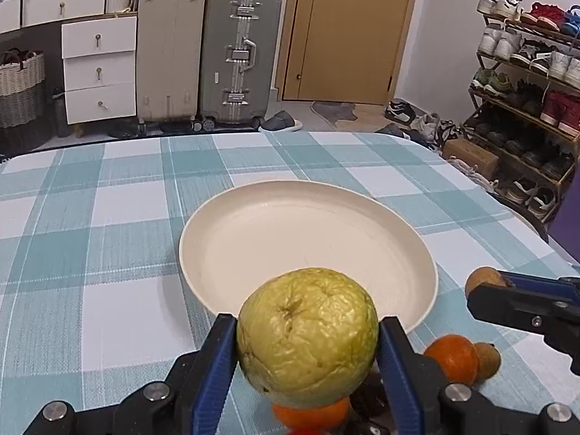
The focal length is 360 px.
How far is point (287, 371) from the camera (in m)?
0.103
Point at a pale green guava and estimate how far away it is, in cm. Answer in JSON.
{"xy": [309, 326], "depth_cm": 10.6}
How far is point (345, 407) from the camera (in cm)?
19.1
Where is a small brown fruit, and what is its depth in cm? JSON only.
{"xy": [488, 355], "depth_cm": 22.6}
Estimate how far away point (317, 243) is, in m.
0.341
